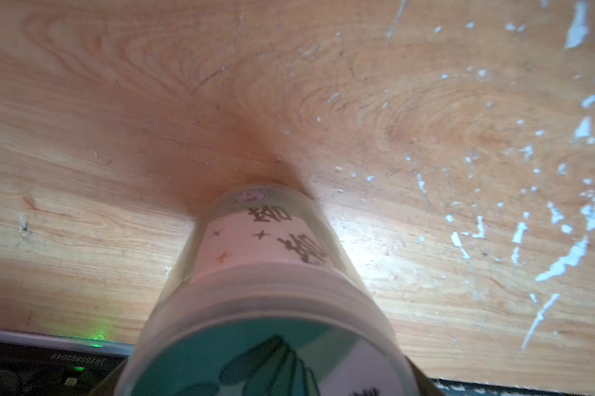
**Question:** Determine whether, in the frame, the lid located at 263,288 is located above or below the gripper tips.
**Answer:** Above.

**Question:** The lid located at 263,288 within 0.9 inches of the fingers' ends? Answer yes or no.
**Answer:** No.

